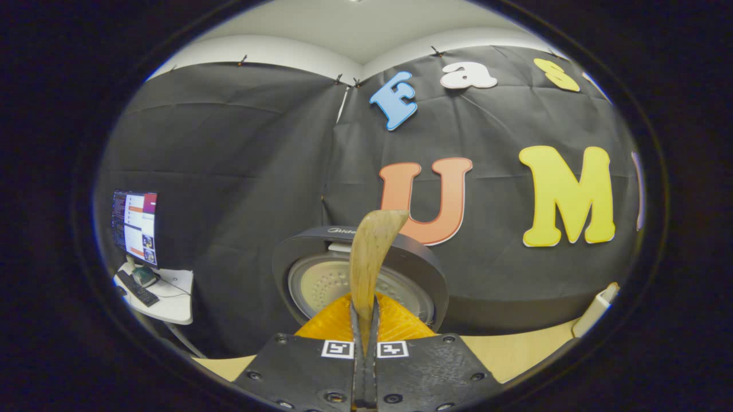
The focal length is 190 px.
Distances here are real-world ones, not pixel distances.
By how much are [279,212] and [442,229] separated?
0.705m

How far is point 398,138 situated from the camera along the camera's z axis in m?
0.743

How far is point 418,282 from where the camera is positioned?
0.494ft

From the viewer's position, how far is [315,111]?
0.850m

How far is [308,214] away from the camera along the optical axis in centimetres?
92.3

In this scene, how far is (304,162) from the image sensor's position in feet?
2.874

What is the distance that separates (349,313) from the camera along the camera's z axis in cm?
10.8

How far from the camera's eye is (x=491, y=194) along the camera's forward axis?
1.569 feet

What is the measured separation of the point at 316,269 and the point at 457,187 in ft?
1.807

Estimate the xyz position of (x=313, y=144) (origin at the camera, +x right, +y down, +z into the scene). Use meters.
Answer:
(-0.264, -0.467, 0.888)

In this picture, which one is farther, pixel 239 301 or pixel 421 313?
pixel 239 301

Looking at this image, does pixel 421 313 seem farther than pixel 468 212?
No

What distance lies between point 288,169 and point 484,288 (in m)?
0.970

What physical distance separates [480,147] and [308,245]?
63.5cm

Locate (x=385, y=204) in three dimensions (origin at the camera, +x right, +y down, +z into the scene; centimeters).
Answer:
(8.9, -8.6, 76.1)

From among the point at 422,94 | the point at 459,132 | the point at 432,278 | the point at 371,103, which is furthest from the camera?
the point at 371,103

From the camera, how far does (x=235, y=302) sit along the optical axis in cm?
66.8

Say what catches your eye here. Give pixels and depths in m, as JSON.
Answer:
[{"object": "spoon", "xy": [369, 257], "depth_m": 0.107}]
